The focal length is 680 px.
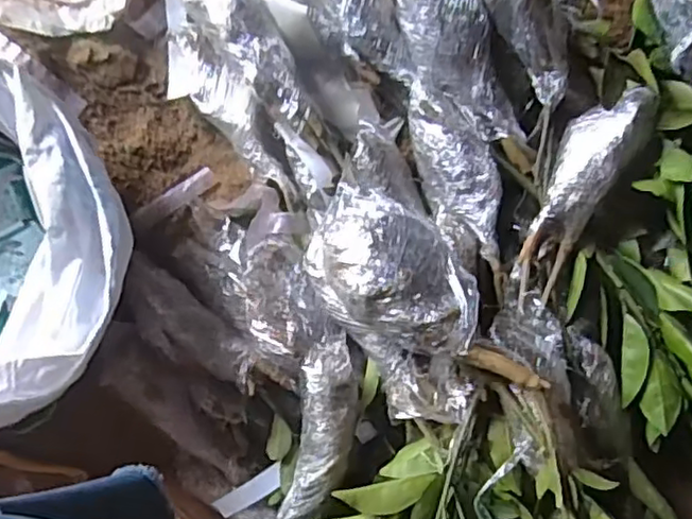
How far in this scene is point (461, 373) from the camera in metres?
0.577

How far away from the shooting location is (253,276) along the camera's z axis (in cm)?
61.6

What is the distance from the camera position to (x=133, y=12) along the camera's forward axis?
2.315 ft

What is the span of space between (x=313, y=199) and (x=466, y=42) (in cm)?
19.9

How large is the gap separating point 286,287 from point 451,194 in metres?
0.179

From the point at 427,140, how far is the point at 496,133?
6.6 centimetres

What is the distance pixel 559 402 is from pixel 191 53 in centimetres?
47.9

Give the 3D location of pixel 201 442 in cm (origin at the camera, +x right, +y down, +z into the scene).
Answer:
(-13.4, 17.2, 63.1)

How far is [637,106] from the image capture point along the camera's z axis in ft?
1.968

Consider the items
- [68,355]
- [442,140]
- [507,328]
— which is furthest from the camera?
[442,140]

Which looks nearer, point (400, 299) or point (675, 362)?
point (400, 299)

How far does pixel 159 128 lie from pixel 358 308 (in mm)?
300

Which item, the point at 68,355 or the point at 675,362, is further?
the point at 675,362

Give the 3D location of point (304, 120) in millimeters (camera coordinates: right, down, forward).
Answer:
(-37, -127, 656)

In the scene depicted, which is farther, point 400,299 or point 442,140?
point 442,140

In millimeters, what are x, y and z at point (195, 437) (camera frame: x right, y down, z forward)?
(-139, 168, 630)

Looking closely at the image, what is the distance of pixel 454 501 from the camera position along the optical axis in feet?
1.814

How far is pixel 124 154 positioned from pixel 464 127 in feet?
1.089

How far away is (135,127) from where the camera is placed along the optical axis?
2.316ft

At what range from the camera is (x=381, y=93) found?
708 mm

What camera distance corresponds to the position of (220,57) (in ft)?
2.260

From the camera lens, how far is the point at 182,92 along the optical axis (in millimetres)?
704

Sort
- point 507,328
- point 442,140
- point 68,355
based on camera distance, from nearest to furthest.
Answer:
point 68,355 → point 507,328 → point 442,140
